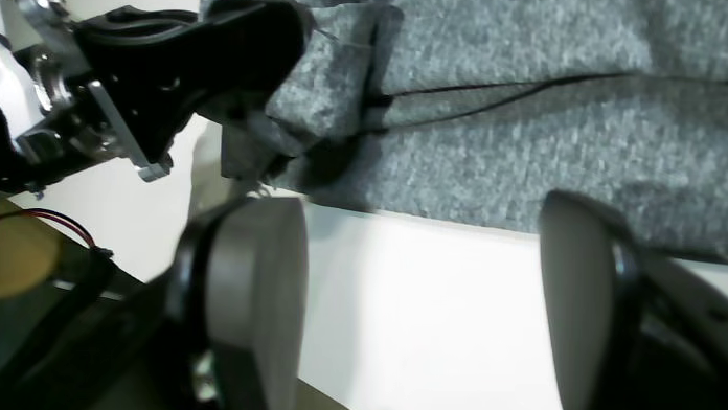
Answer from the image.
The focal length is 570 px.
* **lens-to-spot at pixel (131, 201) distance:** 48 cm
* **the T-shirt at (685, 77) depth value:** 18 cm
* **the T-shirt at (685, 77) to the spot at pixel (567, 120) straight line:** 5 cm
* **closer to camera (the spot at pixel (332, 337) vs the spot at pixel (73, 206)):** the spot at pixel (332, 337)
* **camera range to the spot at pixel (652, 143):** 19 cm
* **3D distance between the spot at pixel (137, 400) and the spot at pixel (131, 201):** 43 cm
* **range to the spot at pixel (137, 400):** 7 cm
